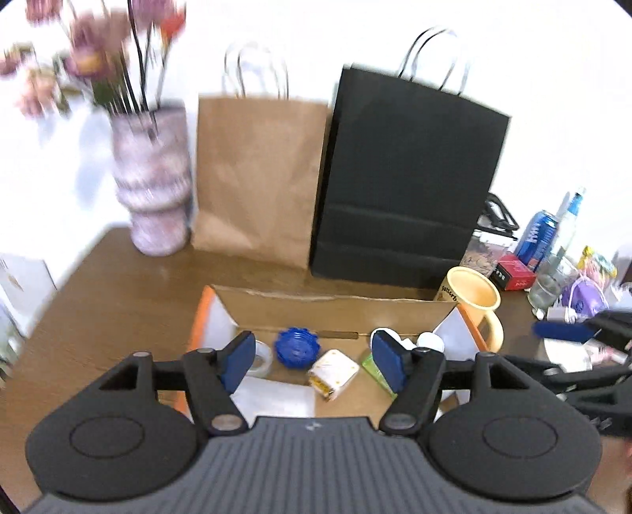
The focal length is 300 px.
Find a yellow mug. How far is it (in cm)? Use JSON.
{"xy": [474, 301], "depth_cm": 40.2}
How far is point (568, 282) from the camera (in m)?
0.475
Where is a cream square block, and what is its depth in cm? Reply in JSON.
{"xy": [334, 374], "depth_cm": 30.4}
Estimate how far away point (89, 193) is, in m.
0.501
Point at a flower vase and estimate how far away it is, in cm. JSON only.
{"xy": [152, 186], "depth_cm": 38.2}
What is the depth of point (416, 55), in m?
0.365
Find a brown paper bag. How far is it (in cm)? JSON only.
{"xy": [257, 174], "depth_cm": 43.2}
